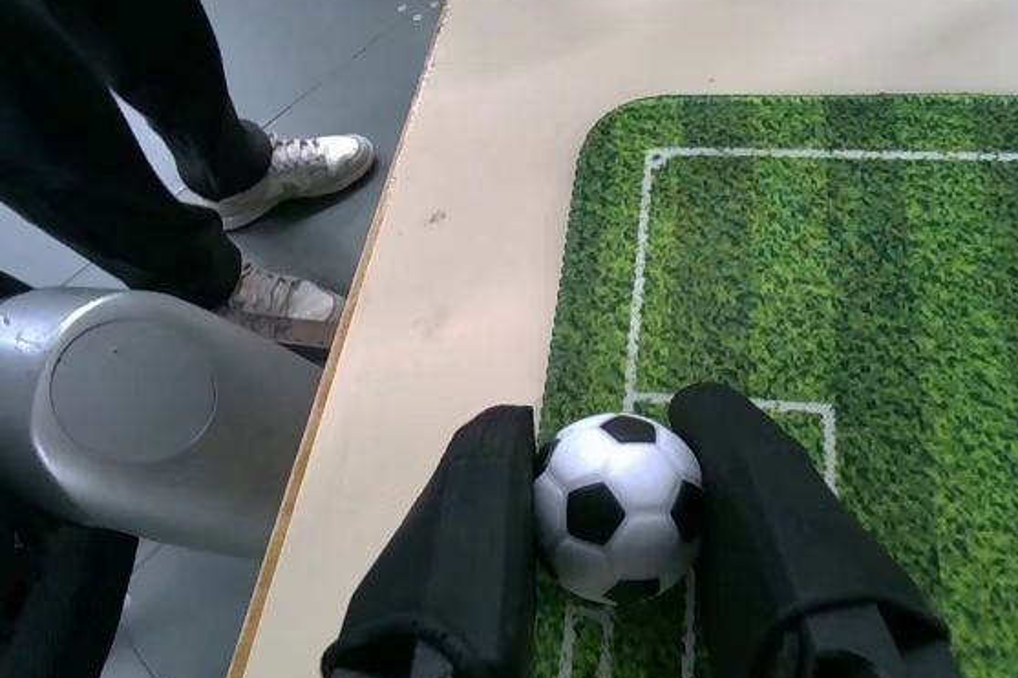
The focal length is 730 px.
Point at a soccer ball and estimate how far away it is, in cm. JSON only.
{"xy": [618, 477], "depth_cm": 8.0}
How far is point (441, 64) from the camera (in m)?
0.150
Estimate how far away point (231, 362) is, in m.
0.302
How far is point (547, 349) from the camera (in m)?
0.119
